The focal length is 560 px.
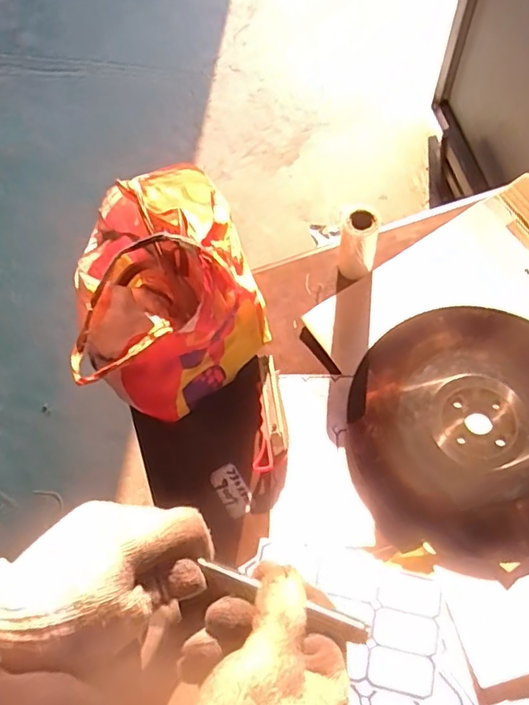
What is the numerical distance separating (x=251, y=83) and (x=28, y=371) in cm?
124.4

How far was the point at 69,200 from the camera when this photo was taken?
1.78m

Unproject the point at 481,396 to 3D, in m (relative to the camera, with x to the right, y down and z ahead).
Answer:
(0.267, 0.054, 0.689)

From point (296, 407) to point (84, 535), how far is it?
37.2 centimetres

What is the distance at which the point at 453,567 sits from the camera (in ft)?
2.04

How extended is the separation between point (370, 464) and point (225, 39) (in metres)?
1.90

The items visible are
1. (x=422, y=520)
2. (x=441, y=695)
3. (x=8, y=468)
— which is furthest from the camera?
(x=8, y=468)

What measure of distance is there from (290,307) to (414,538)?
336 millimetres

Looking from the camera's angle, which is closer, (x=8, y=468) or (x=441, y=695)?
(x=441, y=695)

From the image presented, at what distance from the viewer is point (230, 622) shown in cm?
36.4

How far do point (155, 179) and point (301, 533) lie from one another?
1.380 ft

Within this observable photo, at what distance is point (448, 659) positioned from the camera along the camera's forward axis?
58.3cm

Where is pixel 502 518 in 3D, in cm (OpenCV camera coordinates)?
(26.7, 18.7, 62.9)

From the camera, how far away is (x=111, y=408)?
1513mm

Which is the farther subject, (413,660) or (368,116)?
(368,116)

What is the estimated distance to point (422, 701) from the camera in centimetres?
56.8

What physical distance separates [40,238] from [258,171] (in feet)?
2.42

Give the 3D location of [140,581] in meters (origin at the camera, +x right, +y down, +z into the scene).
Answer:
(-0.081, 0.150, 0.366)

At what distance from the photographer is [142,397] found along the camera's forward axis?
2.076ft

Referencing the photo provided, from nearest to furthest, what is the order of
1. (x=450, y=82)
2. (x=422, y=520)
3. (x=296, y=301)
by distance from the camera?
(x=422, y=520) < (x=296, y=301) < (x=450, y=82)

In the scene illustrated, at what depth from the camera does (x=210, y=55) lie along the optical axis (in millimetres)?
2027

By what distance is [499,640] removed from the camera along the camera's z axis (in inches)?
23.06
